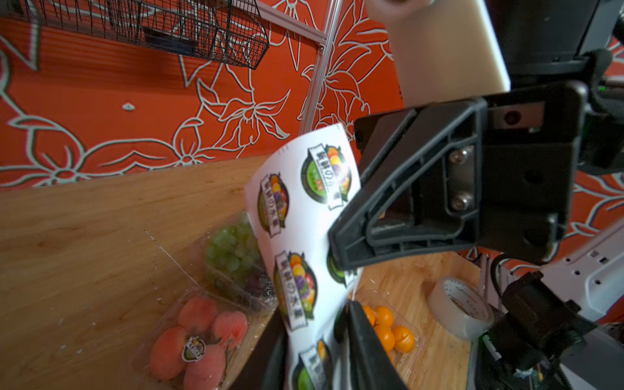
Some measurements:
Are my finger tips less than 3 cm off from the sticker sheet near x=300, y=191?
nope
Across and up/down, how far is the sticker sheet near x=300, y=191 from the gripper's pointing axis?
left by 0.6 cm, then up by 5.0 cm
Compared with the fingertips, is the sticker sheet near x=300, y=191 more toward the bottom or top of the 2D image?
top
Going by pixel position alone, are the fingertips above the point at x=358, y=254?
nope
